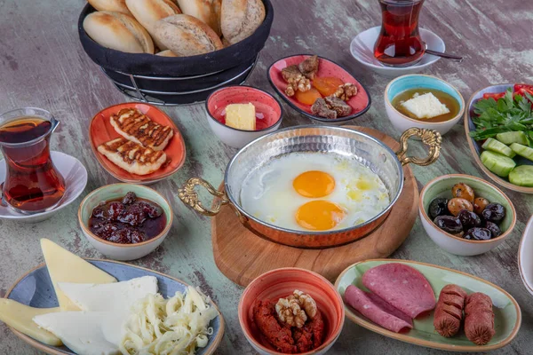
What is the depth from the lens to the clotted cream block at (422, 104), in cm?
241.6
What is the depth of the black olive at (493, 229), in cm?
187.2
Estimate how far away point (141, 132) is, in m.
2.371
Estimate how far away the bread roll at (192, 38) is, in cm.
243.0
